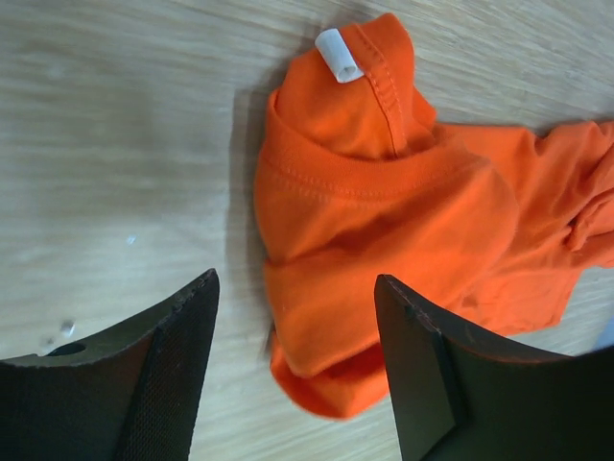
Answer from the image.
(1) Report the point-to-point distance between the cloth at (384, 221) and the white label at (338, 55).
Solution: 8.0 cm
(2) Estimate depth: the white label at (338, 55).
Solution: 15.6 cm
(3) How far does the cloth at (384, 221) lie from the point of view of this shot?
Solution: 19.0 cm
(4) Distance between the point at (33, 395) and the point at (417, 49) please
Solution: 22.1 cm
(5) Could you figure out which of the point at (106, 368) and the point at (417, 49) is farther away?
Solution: the point at (417, 49)
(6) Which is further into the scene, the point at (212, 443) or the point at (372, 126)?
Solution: the point at (212, 443)
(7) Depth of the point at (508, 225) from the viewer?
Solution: 21.0 cm
